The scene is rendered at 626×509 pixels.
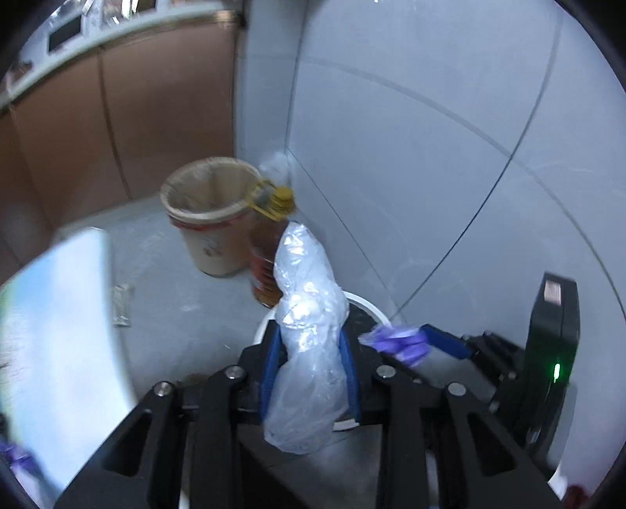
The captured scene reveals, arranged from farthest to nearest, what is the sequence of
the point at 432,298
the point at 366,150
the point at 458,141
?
1. the point at 366,150
2. the point at 432,298
3. the point at 458,141

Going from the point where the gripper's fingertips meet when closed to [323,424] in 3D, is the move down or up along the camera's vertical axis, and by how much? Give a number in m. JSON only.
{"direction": "down", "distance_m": 0.029}

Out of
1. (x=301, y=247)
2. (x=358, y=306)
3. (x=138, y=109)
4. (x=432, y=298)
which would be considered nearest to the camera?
(x=301, y=247)

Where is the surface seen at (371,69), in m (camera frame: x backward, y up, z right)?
(-0.284, 0.312, 0.099)

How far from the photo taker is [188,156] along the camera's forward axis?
2.428ft

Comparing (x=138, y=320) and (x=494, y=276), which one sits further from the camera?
(x=138, y=320)

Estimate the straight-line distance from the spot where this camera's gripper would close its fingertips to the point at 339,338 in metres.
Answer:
0.030

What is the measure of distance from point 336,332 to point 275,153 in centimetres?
70.8

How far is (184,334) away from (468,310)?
2.159 feet

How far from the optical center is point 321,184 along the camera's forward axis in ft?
1.830

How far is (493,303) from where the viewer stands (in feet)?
0.711

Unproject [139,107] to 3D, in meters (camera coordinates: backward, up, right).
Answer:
(-0.508, 0.505, -0.551)

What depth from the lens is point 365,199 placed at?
414mm

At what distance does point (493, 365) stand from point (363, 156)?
36.6 centimetres

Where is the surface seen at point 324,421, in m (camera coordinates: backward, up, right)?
(-0.080, -0.062, 0.006)

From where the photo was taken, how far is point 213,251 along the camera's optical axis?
23.80 inches

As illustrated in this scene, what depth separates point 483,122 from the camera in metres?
0.169

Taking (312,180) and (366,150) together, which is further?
(312,180)

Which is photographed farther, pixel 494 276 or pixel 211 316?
pixel 211 316

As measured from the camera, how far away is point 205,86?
1.860 feet

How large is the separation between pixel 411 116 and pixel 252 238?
0.412m

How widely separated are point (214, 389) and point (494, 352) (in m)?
0.207

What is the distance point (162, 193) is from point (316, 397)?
24.63 inches

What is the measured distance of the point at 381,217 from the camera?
0.384 m

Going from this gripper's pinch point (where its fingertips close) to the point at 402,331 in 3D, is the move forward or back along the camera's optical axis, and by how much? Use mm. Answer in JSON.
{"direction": "forward", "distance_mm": 65}

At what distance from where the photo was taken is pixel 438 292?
0.299 metres

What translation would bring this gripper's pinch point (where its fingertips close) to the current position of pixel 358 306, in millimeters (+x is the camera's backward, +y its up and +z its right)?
(-308, -45, 92)
